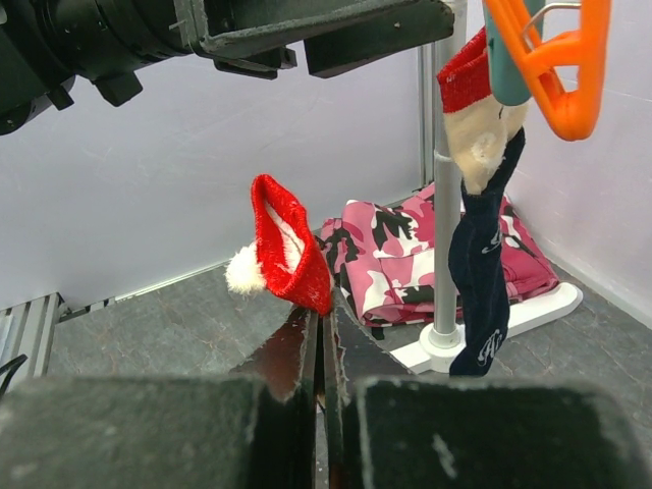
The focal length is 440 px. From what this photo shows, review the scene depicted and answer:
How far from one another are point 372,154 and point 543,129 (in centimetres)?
31.6

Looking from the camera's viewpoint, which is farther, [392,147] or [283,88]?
[392,147]

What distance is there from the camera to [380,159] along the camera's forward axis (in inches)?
33.51

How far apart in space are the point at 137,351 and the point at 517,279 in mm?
514

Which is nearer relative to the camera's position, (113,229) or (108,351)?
(108,351)

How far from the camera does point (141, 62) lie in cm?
24.0

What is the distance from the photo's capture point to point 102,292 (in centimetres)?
77.5

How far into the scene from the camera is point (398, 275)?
599 mm

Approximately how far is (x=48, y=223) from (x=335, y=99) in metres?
0.51

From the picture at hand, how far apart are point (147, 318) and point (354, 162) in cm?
45.2

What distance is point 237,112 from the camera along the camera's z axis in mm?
708

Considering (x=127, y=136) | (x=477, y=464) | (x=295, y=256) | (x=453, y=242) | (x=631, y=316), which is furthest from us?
(x=127, y=136)

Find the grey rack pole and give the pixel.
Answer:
[444, 275]

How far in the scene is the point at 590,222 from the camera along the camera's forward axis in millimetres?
580

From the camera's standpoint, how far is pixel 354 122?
0.79 m

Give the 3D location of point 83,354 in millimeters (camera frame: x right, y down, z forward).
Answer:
(-342, 154, 617)

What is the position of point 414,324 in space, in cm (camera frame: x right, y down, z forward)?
(11.4, 10.3, 56.7)

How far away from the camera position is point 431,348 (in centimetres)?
49.8
